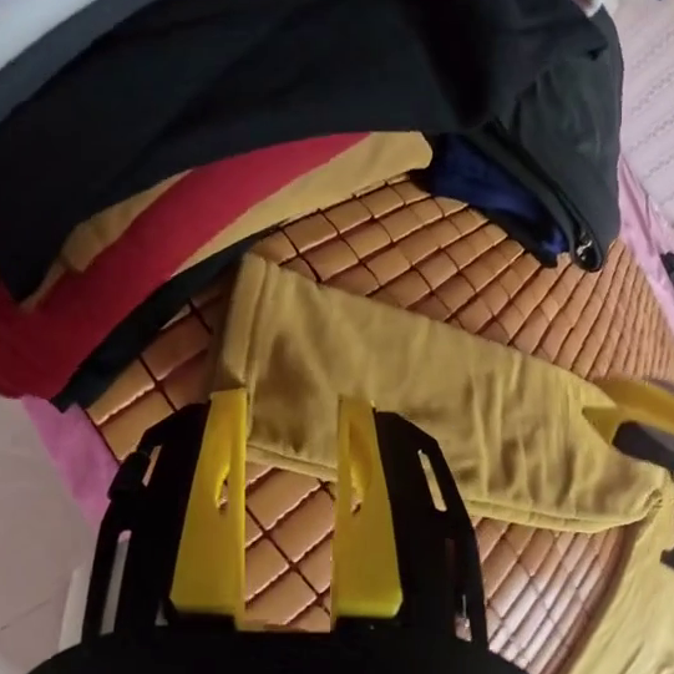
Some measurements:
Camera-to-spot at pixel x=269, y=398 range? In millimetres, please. Estimated at 180 mm.
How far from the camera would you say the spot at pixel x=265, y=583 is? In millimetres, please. Around 152 mm.
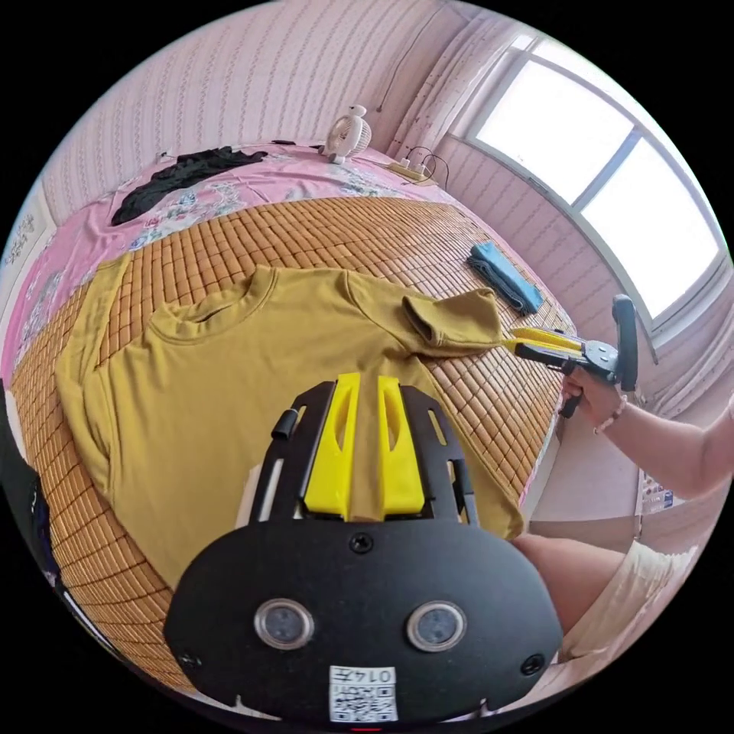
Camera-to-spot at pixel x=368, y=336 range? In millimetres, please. Estimated at 319 mm.
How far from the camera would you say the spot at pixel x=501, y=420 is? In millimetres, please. Around 345 mm.
